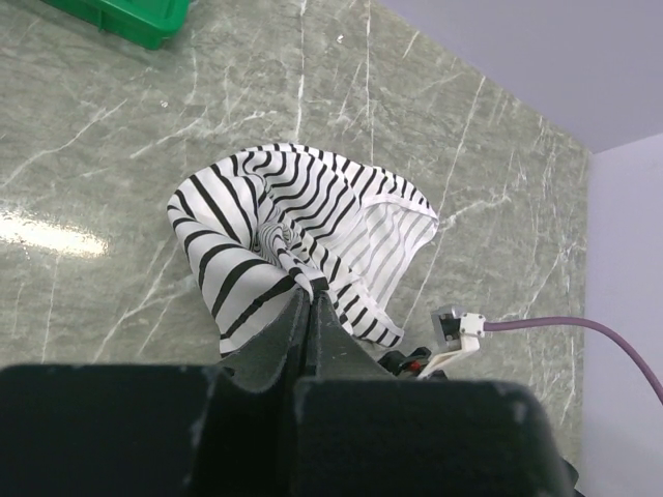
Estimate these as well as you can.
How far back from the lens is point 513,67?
Around 65.5 cm.
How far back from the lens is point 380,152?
Approximately 54.1 cm.
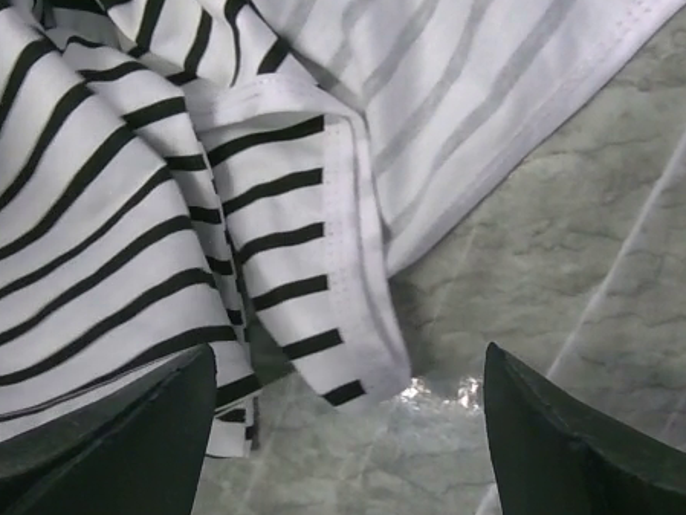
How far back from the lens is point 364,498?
Around 20.3 cm.
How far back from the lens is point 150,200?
Approximately 19.4 cm.
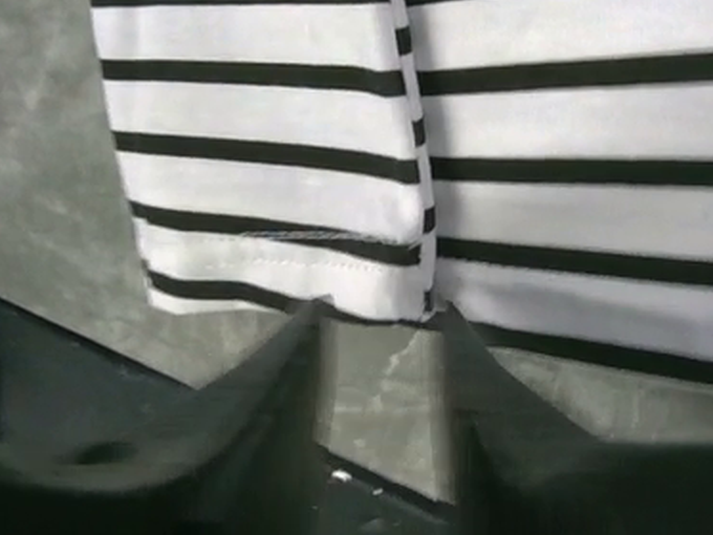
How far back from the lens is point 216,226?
Around 20.4 cm.
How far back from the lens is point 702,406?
Approximately 14.4 cm.
